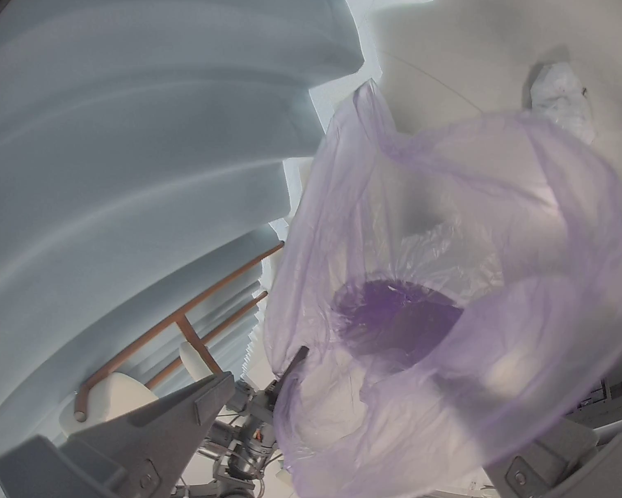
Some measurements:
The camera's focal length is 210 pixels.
Of point (279,106) and point (194,230), the camera is farther from point (194,230).
Point (318,120) sits 407 millimetres from the camera.
The image puts point (263,101) at a depth of 317 millimetres.
The distance from point (194,230) to point (279,106) is 275 millimetres.
Along the camera's viewing axis, point (153,205) is 331 millimetres out.
